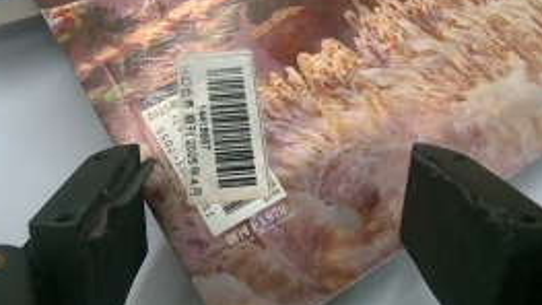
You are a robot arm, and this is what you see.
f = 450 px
What distance is there between the magazine located at (x=464, y=44) and the barcode sticker located at (x=221, y=118) (cm)? Roughly is fine.

7

Jaw opening for the barcode sticker located at (x=221, y=118) (cm)? Roughly is fine.

2

